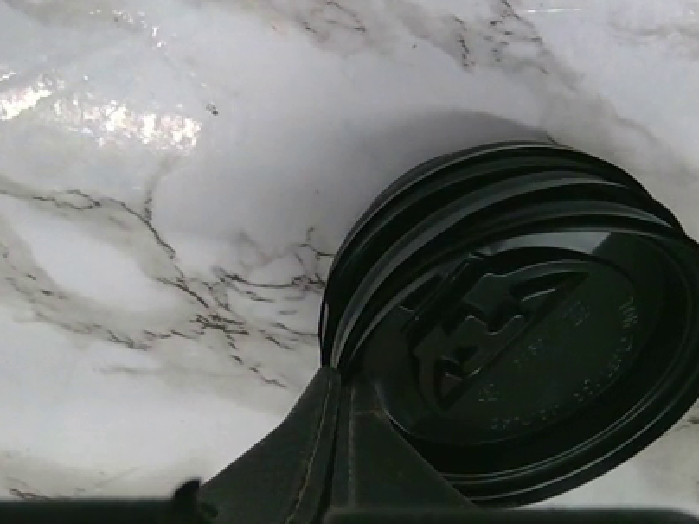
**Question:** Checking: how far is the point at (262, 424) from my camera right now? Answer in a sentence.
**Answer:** In this image, the depth of the point at (262, 424) is roughly 0.209 m.

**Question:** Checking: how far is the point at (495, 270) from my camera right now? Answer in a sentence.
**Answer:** In this image, the depth of the point at (495, 270) is roughly 0.144 m.

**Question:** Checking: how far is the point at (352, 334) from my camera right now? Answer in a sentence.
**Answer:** In this image, the depth of the point at (352, 334) is roughly 0.138 m.

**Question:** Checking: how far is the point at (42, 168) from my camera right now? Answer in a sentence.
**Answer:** In this image, the depth of the point at (42, 168) is roughly 0.166 m.

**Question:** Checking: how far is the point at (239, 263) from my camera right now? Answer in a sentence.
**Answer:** In this image, the depth of the point at (239, 263) is roughly 0.182 m.

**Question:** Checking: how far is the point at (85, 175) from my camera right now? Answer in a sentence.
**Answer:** In this image, the depth of the point at (85, 175) is roughly 0.168 m.

